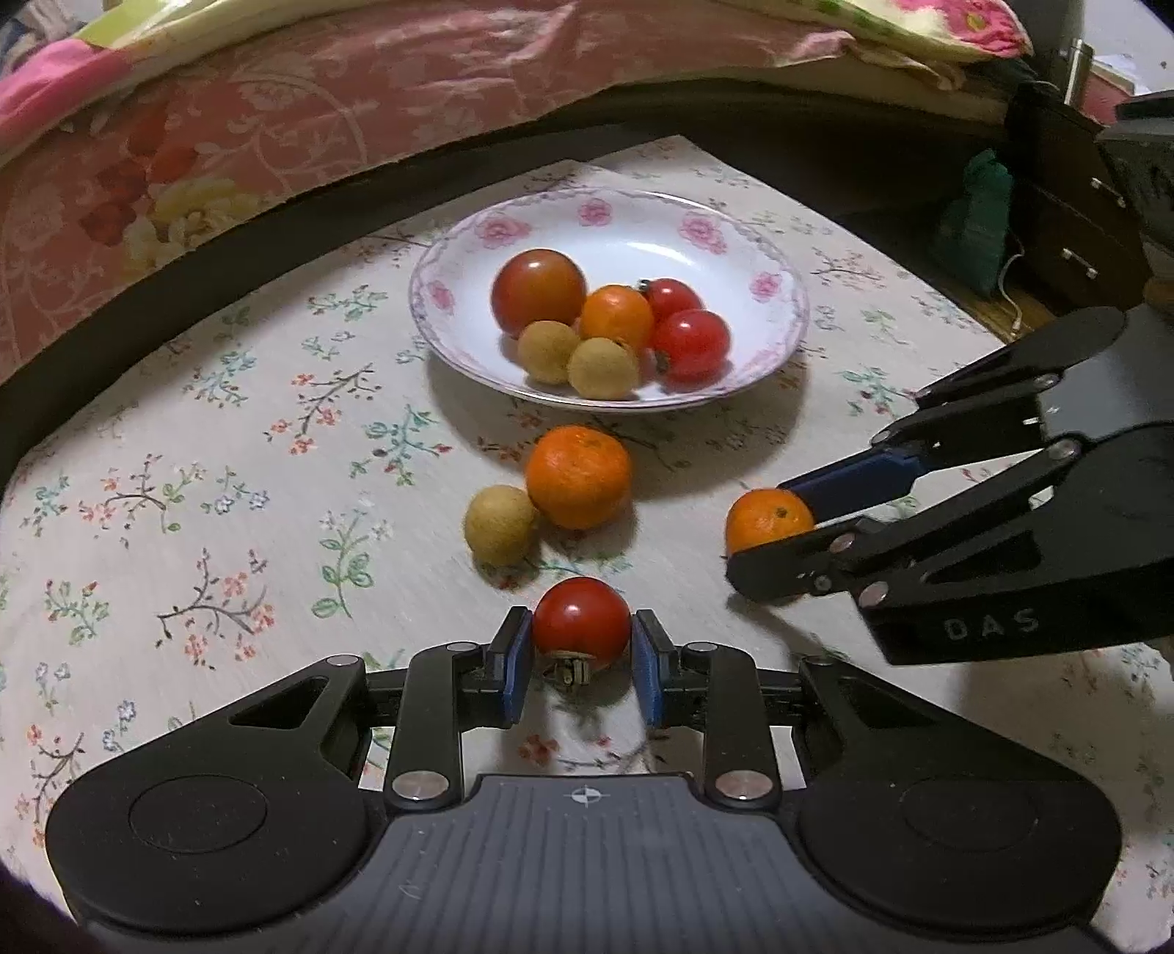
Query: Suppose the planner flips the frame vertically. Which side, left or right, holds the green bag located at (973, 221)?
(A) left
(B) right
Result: B
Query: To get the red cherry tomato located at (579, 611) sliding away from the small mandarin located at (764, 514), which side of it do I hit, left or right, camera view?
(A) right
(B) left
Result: A
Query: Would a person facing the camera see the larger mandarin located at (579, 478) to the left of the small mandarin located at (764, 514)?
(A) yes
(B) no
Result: B
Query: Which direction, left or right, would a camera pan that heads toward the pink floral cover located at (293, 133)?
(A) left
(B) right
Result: A
